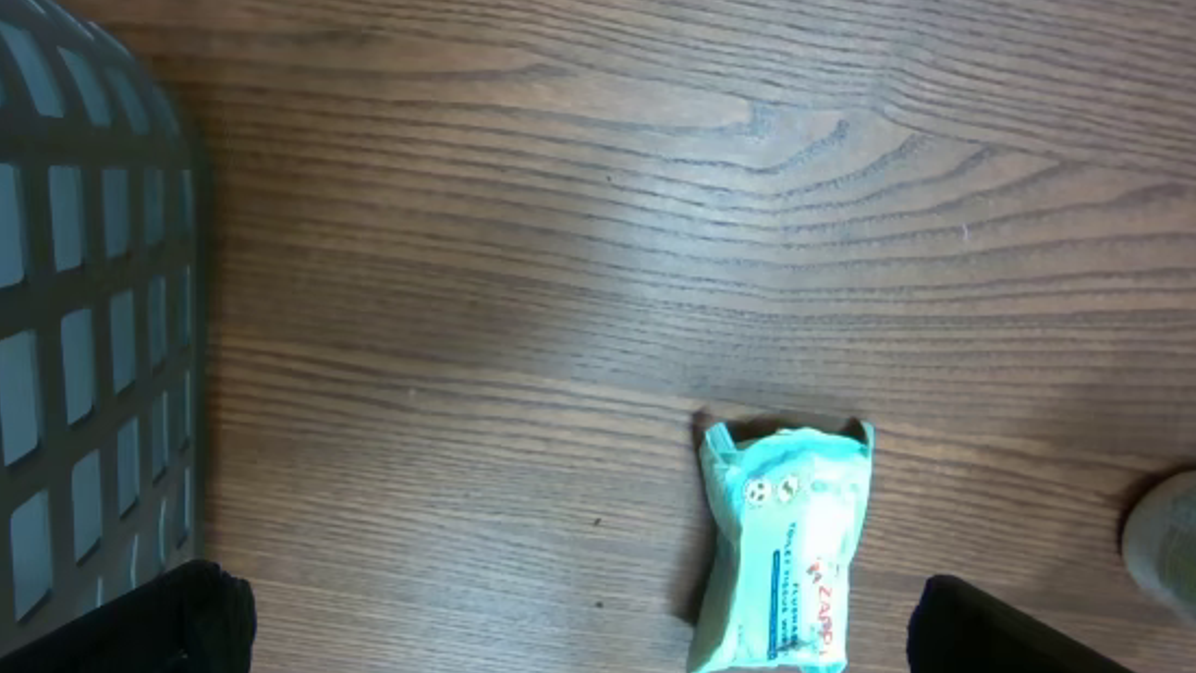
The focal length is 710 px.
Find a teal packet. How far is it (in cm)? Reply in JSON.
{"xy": [785, 480], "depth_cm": 28.6}
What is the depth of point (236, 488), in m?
0.304
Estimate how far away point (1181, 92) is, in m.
0.277
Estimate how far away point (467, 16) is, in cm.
25.9
